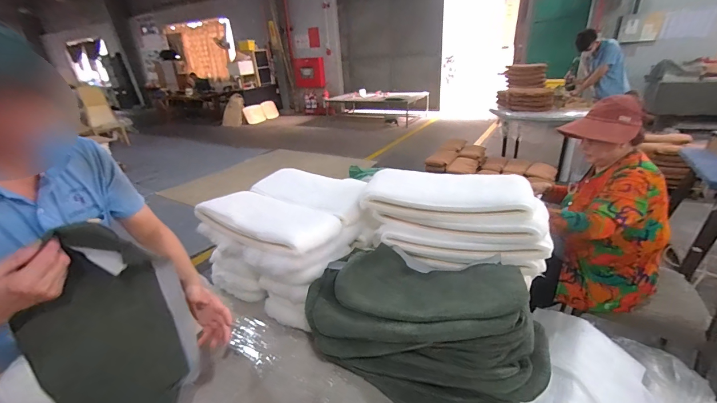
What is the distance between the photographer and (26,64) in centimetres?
77.5

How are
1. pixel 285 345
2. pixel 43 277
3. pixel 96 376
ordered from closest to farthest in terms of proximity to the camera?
pixel 43 277 < pixel 96 376 < pixel 285 345

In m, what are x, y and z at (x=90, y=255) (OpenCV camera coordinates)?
(-0.455, 0.092, 0.554)

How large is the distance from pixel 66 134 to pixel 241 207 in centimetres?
62.1

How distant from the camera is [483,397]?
25.53 inches

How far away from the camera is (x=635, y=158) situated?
1.253 meters

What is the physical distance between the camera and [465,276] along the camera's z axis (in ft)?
2.619

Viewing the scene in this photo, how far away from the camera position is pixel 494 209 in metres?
0.851

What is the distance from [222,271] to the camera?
3.507 ft

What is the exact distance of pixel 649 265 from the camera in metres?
1.281

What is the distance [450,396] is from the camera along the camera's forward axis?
0.669m

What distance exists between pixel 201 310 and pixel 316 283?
28.0 centimetres

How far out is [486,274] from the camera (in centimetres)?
78.3

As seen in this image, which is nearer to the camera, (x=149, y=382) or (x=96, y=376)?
(x=96, y=376)

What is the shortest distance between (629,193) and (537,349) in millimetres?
853

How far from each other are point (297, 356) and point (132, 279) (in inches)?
18.40

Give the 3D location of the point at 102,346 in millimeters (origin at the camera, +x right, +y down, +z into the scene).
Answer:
(-467, 264, 595)

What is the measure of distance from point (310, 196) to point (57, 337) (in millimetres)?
773

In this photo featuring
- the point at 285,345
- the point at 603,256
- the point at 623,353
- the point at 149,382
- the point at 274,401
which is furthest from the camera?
the point at 603,256

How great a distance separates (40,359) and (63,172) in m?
0.403

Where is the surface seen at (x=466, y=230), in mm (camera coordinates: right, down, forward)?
(292, 78, 880)

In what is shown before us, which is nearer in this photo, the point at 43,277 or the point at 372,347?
the point at 43,277
